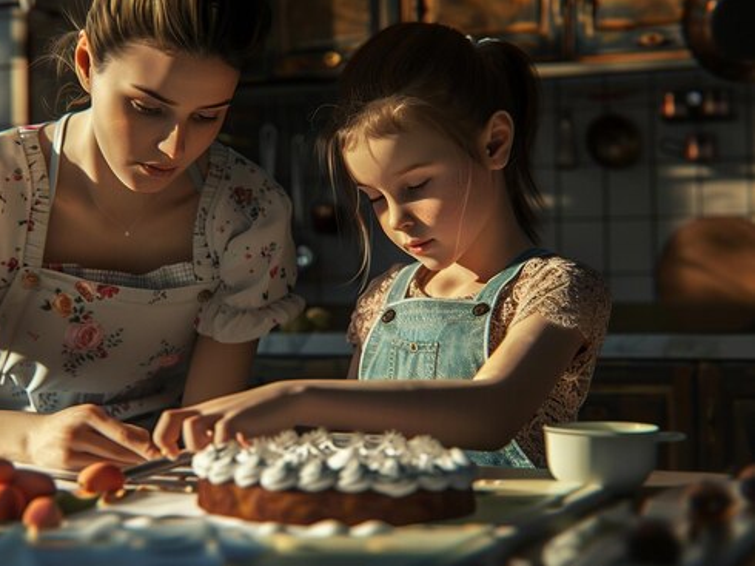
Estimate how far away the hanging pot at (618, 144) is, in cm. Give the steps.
Opposite edges: (585, 141), (643, 141)
Physical span across the line of sight ≈ 14.8 cm
Span in the image = 643 - 585 = 58 px
Focal length ≈ 1170 px
Distance from the camera = focal length × physical span / span in the image = 1170 × 14.8 / 58 = 298.6 cm
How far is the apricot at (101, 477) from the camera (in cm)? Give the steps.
Opposite edges: (77, 479), (125, 479)
Physical span across the line of sight ≈ 3.4 cm
Span in the image = 125 - 77 = 48 px
Distance from the camera = focal length × physical span / span in the image = 1170 × 3.4 / 48 = 82.9 cm
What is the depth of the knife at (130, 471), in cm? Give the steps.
Opposite edges: (53, 477), (192, 457)
Physical span across the line of sight ≈ 11.2 cm
Span in the image = √((192 - 53)² + (477 - 457)²) = 140 px
Distance from the camera = focal length × physical span / span in the image = 1170 × 11.2 / 140 = 93.6 cm
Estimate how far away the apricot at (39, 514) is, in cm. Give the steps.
Opposite edges: (22, 515), (63, 516)
Physical span across the line of sight ≈ 2.5 cm
Span in the image = √((63 - 22)² + (516 - 515)²) = 41 px
Distance from the camera = focal length × physical span / span in the image = 1170 × 2.5 / 41 = 71.3 cm
